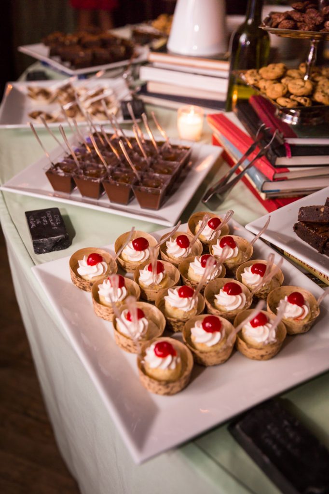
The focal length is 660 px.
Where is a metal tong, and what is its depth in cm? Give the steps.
Location: (224, 182)
Edge pixels: (207, 206), (276, 130)
Size in the image = sqrt((276 - 207)^2 + (206 - 130)^2) = 103 px
Actual size: about 15.9 cm
Depth = focal length * actual size / size in the image = 660 * 15.9 / 103 = 101.9 cm
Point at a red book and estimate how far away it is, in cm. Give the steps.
Location: (242, 143)
Edge pixels: (208, 115), (288, 172)
Size in the image = sqrt((288 - 208)^2 + (172 - 115)^2) = 98 px
Actual size: about 16.1 cm
Depth = focal length * actual size / size in the image = 660 * 16.1 / 98 = 108.4 cm
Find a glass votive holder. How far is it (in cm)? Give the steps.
Location: (190, 122)
Edge pixels: (190, 104), (190, 140)
Size in the image = 140 - 104 = 36 px
Actual size: about 6.4 cm
Depth = focal length * actual size / size in the image = 660 * 6.4 / 36 = 117.3 cm
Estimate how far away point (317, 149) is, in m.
0.99
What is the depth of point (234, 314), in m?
0.81
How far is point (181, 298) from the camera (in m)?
0.81
